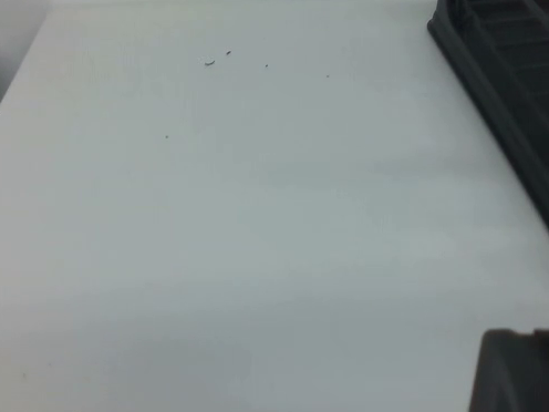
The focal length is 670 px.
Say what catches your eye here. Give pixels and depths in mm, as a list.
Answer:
- rack (542, 85): 408 mm

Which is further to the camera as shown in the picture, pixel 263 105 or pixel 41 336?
pixel 263 105

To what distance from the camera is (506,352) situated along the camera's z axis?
0.330ft

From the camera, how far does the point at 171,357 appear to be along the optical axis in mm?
269

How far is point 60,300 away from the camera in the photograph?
0.294 metres

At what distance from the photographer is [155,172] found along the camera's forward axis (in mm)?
367

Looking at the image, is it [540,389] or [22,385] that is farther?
[22,385]

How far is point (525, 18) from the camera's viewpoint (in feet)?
1.554

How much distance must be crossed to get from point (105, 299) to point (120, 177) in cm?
9.1

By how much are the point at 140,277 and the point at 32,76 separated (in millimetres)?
214

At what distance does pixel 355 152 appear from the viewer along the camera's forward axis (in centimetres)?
37.9

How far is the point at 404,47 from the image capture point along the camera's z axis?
0.475 m

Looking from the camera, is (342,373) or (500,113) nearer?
(342,373)

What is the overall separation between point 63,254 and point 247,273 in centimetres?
8.8

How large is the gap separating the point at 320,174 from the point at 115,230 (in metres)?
0.112

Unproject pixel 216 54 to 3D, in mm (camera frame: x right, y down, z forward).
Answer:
(-41, -106, 472)

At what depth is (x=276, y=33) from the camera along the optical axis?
494mm

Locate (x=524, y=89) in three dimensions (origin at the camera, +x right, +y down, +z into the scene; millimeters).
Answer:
(140, -65, 380)
